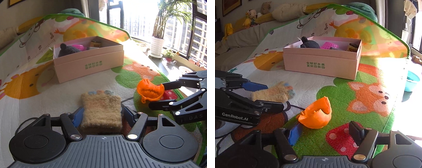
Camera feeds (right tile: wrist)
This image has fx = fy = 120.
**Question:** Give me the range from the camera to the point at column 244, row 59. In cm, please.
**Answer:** roughly 93.1 cm

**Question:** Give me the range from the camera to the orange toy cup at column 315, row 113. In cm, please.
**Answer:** roughly 12.3 cm

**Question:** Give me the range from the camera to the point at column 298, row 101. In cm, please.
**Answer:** roughly 21.7 cm

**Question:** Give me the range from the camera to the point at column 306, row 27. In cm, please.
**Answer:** roughly 73.1 cm

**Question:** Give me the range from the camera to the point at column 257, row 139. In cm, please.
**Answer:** roughly 7.0 cm

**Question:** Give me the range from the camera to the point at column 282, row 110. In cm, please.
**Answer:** roughly 17.7 cm

